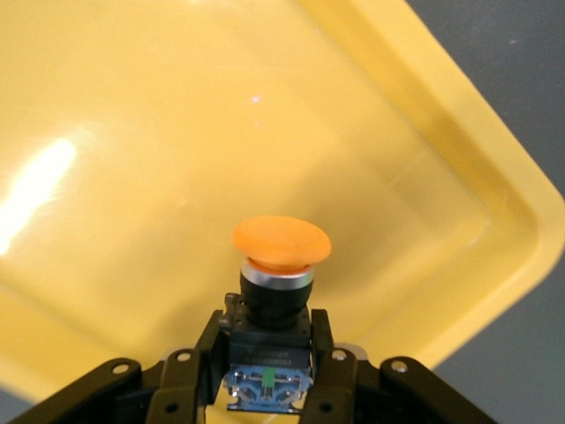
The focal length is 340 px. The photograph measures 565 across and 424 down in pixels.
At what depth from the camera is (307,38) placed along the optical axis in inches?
6.16

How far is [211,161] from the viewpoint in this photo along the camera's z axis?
6.83 inches

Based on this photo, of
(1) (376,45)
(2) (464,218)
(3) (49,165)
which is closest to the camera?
(1) (376,45)

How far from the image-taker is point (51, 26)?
0.149 m

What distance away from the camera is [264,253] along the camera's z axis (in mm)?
124

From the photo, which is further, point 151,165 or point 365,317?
point 365,317

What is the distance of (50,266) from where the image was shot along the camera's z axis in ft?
0.615

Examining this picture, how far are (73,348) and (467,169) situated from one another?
0.795ft

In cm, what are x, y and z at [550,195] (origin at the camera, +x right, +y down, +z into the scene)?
(13.1, -0.9, 16.7)

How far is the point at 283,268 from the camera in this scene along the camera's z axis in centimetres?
12.8

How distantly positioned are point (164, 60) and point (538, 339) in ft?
0.933

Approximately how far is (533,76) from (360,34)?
0.094 m

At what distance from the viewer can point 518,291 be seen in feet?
0.599

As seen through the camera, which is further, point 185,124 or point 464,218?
point 464,218

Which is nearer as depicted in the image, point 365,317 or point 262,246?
point 262,246

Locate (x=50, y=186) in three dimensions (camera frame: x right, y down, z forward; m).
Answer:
(-0.119, -0.014, 0.173)

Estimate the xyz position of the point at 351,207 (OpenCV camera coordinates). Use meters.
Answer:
(0.036, -0.003, 0.186)

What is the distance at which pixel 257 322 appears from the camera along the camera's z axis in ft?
0.440

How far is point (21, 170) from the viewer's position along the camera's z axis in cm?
16.9

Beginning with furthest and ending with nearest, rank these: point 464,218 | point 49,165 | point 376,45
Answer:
1. point 464,218
2. point 49,165
3. point 376,45

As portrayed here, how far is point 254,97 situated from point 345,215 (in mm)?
78

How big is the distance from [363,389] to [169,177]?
0.131 m

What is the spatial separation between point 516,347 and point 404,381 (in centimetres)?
18.2
